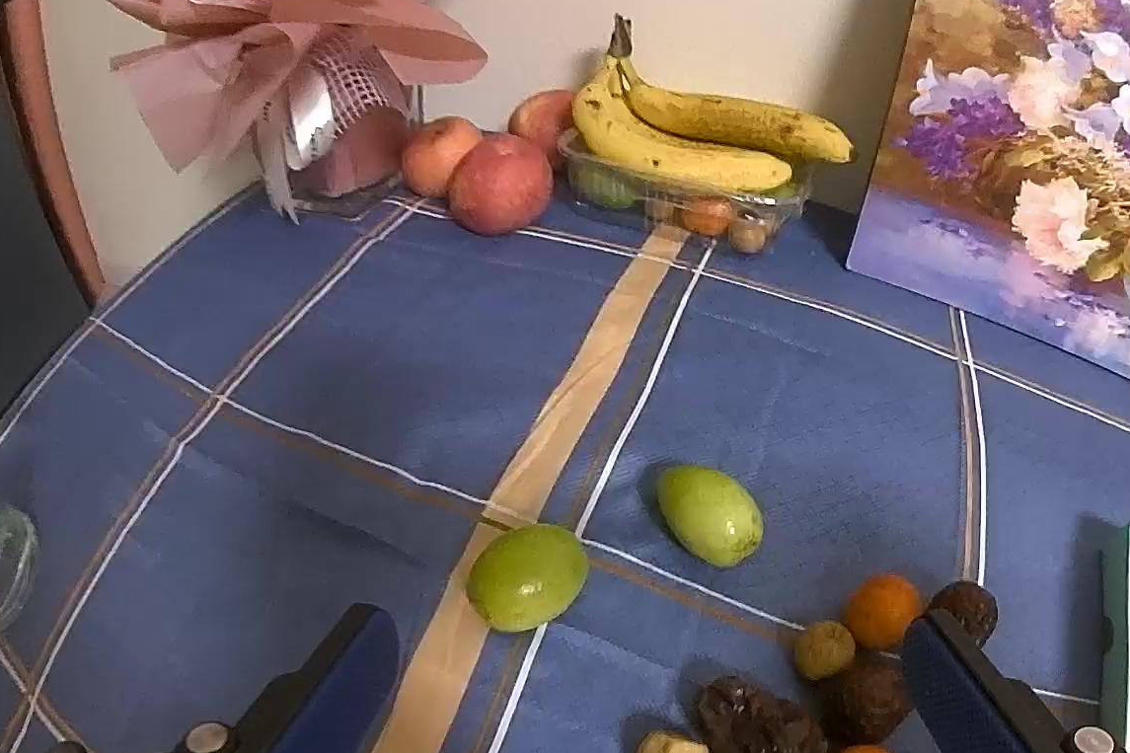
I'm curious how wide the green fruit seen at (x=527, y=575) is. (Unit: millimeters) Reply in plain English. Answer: Maybe 50 millimetres.
